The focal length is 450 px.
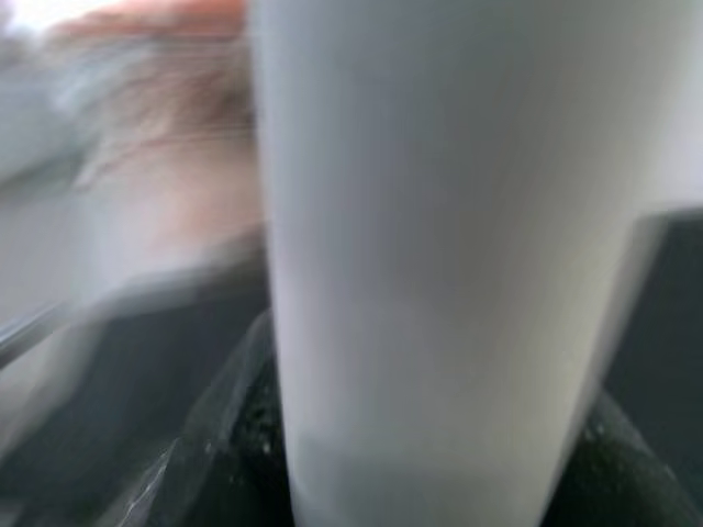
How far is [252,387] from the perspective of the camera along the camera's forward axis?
64mm

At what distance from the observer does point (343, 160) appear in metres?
0.054

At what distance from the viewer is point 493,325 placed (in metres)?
0.057

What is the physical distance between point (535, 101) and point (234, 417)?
0.054m

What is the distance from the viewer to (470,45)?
0.149 feet

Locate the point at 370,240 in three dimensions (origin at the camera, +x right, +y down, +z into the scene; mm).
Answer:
(3, -2, 56)

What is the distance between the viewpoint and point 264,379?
0.065m

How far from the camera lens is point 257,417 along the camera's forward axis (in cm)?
6.1

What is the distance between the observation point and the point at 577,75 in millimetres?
46

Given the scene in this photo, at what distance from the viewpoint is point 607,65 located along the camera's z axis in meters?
0.046

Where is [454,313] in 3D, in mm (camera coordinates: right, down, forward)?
(13, 7, 57)

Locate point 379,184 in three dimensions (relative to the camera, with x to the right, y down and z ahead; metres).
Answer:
(0.003, -0.009, 0.053)

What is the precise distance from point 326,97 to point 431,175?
0.051 ft

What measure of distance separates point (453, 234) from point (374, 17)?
0.084 ft

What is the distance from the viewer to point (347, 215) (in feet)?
0.184

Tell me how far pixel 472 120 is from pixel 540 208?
0.51 inches
